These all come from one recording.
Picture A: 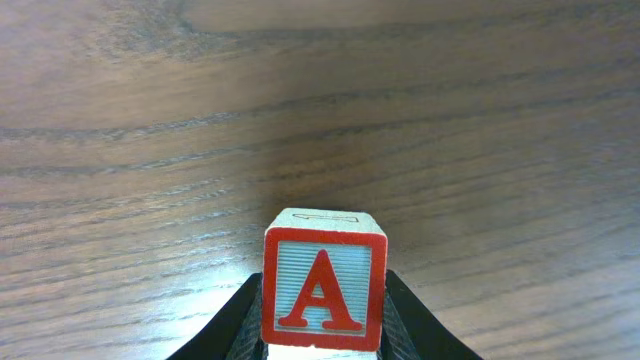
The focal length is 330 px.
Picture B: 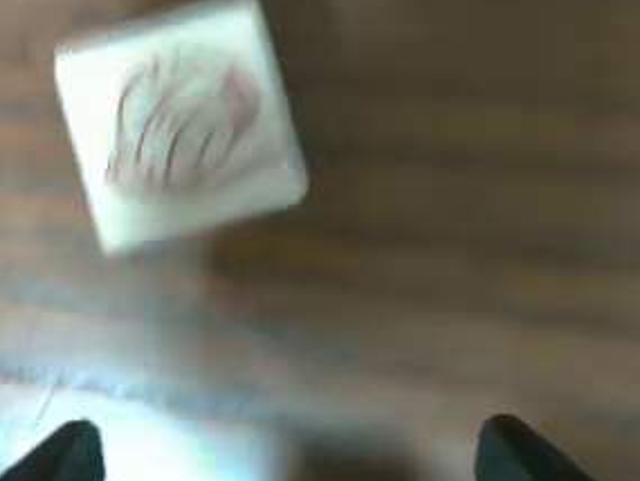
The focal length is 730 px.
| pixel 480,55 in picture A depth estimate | 107 millimetres |
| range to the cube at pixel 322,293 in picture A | 80 millimetres |
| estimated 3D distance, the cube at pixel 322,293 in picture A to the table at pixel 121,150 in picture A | 84 millimetres |
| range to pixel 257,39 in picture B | 103 millimetres |
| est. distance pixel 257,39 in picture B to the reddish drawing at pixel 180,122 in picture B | 16 millimetres |
